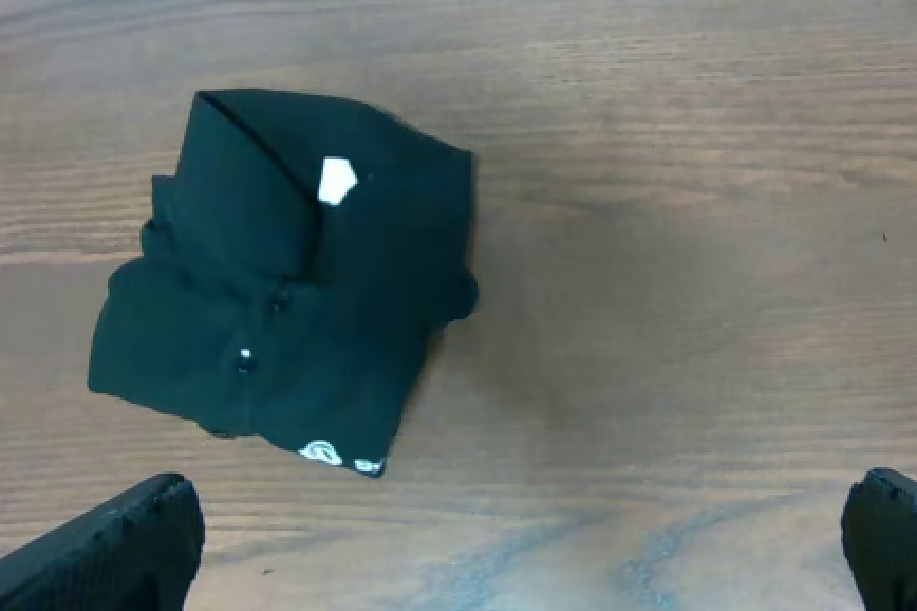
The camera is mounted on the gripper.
Prompt: In the real world, how wide is the cloth located at column 288, row 297 in mm?
Response: Around 184 mm across.

Prompt: What's the distance to the cloth located at column 288, row 297 from the camera position in mm?
Response: Its depth is about 371 mm.

